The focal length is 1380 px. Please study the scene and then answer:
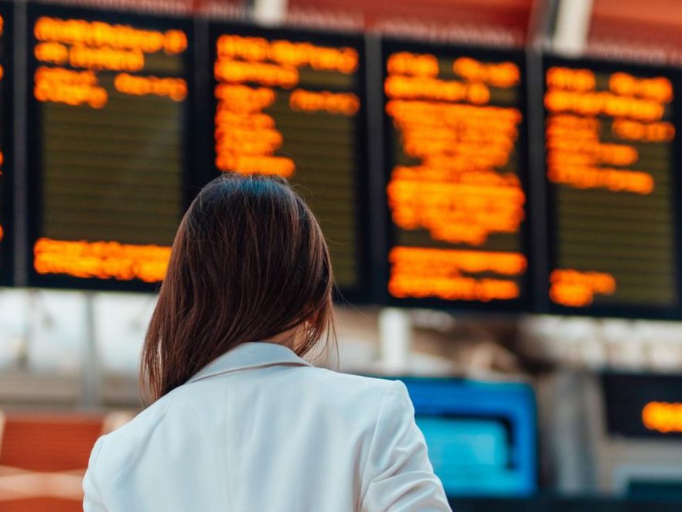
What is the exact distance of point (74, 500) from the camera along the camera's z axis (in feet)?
51.3

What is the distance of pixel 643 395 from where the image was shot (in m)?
6.12

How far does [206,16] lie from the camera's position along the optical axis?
570 cm

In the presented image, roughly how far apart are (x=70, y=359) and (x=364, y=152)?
7.24ft

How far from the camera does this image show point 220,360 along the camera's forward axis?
164 centimetres

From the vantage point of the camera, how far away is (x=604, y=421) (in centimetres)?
608

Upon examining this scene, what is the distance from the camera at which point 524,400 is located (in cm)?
587

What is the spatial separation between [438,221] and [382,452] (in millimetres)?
4232

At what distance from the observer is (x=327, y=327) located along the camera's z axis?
167 centimetres

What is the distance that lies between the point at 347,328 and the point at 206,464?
5.72 m

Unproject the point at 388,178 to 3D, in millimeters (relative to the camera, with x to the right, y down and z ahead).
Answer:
(196, -320, 5736)

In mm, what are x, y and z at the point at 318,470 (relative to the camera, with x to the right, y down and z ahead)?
(-26, 243, 1563)

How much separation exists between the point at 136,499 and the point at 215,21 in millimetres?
4264

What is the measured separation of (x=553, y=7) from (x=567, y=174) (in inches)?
77.0

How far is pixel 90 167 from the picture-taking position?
5359 mm

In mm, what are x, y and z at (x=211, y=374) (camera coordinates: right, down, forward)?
(-154, 141, 1644)

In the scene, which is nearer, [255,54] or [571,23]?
[255,54]

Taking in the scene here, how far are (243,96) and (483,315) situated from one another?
1.33m

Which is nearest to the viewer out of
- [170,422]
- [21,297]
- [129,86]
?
[170,422]

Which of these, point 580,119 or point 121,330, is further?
point 121,330

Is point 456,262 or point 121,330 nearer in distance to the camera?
point 456,262

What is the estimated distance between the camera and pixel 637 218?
600 centimetres

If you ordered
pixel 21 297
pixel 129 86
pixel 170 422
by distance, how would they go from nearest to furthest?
1. pixel 170 422
2. pixel 129 86
3. pixel 21 297
